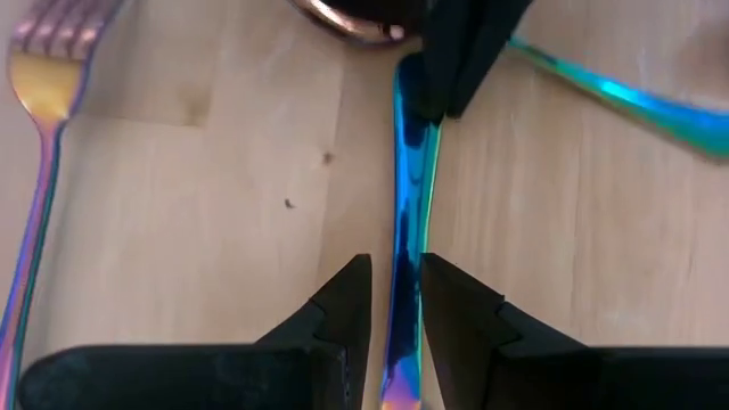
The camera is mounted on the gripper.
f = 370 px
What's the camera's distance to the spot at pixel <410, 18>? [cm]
14 cm.
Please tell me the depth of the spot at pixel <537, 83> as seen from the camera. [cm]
15 cm.
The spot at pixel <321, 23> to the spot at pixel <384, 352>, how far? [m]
0.13 m.
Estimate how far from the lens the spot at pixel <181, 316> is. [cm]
13 cm.
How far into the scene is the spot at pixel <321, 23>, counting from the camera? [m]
0.14 m.
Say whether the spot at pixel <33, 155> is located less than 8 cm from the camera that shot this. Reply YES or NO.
NO.
